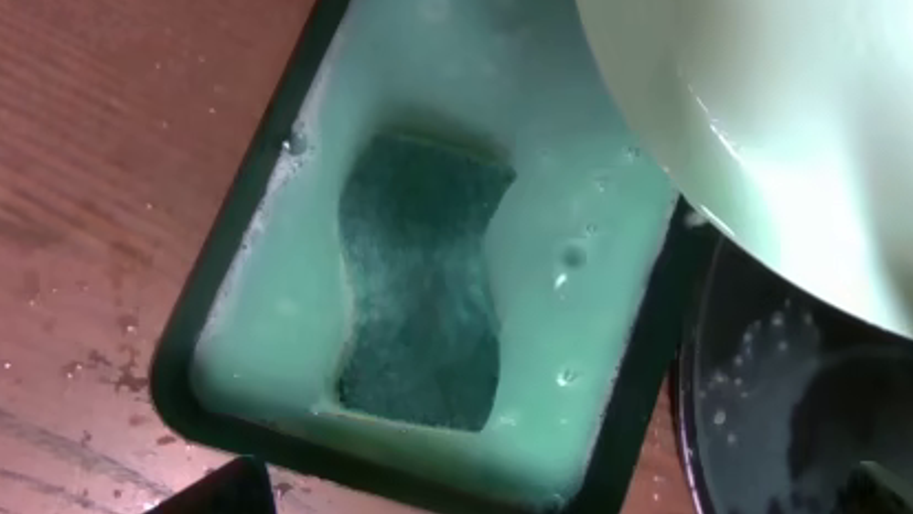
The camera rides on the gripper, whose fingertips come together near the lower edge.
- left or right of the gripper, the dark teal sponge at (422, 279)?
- Left.
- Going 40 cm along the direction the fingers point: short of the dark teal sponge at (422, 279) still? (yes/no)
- No.
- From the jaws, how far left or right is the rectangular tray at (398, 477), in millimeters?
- 66 mm left.
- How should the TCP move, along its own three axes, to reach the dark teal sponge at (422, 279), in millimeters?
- 56 mm left, 75 mm down, 198 mm forward.
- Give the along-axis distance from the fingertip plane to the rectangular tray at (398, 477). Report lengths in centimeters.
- 15.6 cm.
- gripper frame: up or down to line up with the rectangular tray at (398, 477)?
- Down.
